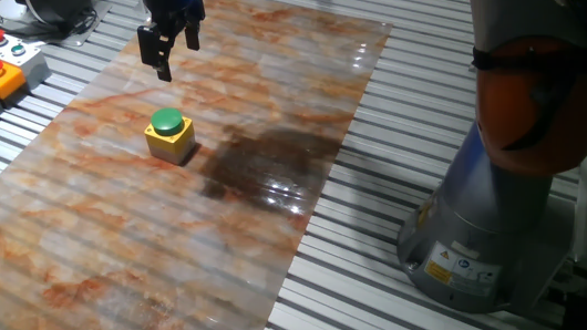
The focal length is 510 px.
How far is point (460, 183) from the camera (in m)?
0.669
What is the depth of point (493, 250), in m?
0.647
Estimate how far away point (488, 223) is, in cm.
63.6
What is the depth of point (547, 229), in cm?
62.4
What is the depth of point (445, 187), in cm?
69.2
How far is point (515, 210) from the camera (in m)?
0.627
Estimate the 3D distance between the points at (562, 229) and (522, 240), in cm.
5.4
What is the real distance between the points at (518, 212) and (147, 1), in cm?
55.7
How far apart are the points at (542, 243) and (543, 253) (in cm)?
1.9
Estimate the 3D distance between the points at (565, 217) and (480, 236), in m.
0.102
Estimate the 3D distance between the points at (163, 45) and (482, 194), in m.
0.482
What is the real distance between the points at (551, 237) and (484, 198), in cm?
9.0
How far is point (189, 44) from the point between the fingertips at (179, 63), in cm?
4.4
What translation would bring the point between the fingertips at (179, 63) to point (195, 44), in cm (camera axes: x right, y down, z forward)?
2.3, -3.4, 1.6
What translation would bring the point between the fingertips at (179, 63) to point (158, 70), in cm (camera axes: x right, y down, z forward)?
-2.5, 2.1, -5.2
